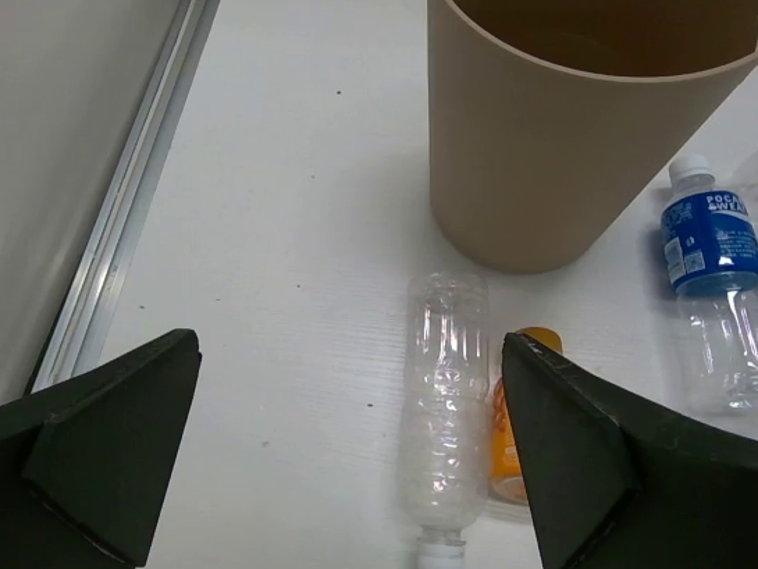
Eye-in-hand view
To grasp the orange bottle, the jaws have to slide right.
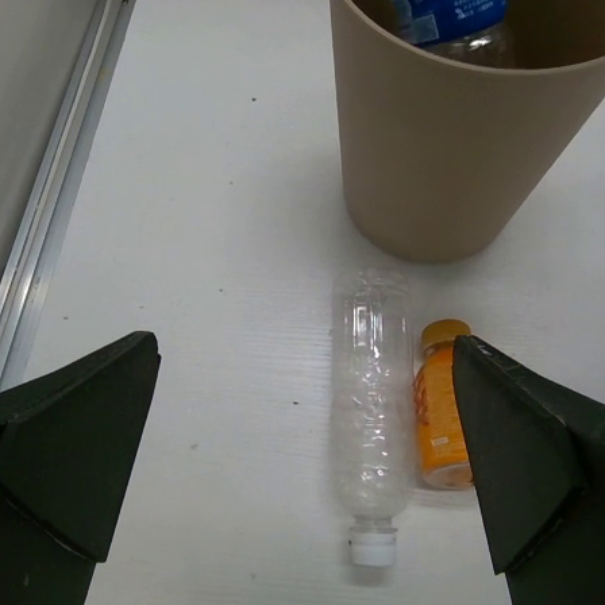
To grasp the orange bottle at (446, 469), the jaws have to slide right.
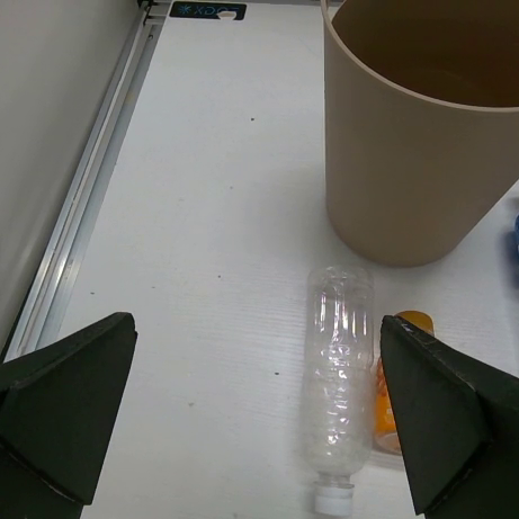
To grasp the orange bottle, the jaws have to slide right.
